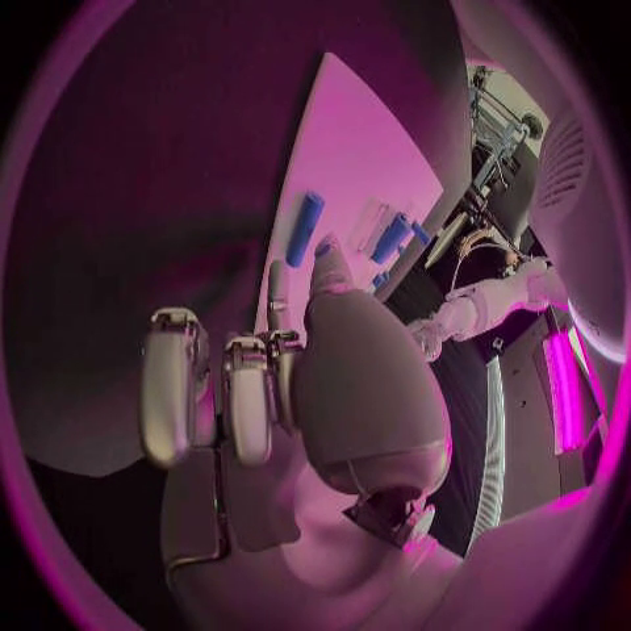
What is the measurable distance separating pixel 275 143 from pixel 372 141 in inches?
3.37

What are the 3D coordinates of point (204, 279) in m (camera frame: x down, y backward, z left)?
(-0.020, -0.111, 0.076)

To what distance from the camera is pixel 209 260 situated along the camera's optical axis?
0.105m

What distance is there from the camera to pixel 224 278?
0.123 meters

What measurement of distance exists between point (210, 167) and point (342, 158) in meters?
0.092

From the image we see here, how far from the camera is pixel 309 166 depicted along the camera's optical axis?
0.101 metres

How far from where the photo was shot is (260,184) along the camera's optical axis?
0.308 ft

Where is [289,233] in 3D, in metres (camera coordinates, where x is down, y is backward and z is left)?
(-0.051, -0.132, 0.017)

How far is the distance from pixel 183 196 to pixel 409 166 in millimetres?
224

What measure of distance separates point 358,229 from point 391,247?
51mm

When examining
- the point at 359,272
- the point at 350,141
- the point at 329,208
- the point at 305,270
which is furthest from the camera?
the point at 359,272

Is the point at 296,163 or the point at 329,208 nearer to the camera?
the point at 296,163

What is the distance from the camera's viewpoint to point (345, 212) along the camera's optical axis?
15.8 cm

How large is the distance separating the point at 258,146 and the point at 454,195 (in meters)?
0.601

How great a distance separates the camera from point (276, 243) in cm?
13.2

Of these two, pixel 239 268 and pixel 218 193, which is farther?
pixel 239 268

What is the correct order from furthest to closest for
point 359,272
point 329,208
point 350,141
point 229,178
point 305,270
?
point 359,272, point 305,270, point 329,208, point 350,141, point 229,178

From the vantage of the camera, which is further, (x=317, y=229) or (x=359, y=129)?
(x=317, y=229)

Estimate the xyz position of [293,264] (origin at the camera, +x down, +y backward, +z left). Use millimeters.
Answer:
(-32, -138, 14)

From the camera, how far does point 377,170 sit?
0.462 feet

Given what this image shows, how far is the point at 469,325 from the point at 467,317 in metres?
0.019

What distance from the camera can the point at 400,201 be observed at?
0.206 m

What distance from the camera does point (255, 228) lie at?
0.373ft
